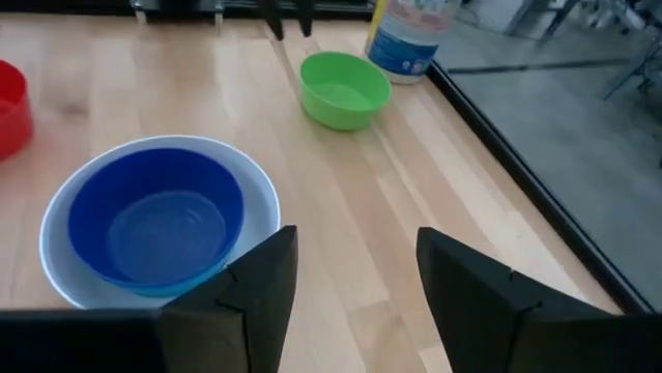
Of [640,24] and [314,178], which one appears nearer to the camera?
[314,178]

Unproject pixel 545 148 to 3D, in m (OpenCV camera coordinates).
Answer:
(1.313, -0.231, 2.044)

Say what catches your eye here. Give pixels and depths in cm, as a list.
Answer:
- green bowl (344,89): 48.1 cm
- blue bowl (156,220): 29.1 cm

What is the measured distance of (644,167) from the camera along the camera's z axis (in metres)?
2.164

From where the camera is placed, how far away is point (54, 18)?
1.438ft

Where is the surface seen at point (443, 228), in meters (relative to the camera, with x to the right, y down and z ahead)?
(0.125, 0.046, 0.372)

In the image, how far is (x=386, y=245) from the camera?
13.47 inches

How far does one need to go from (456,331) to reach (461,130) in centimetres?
45.8

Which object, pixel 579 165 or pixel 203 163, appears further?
pixel 579 165

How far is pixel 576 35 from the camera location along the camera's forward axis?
3.394 metres

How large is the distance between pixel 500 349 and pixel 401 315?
25.3 cm

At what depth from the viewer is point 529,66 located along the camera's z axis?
2.698 m

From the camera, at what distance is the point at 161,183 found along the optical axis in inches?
11.69

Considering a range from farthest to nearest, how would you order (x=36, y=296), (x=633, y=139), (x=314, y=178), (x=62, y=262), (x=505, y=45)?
1. (x=505, y=45)
2. (x=633, y=139)
3. (x=314, y=178)
4. (x=36, y=296)
5. (x=62, y=262)

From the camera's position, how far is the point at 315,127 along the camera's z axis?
424 mm

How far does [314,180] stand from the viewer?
37.2 centimetres

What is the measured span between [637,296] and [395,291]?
27.4cm

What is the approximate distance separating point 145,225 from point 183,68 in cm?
24.2
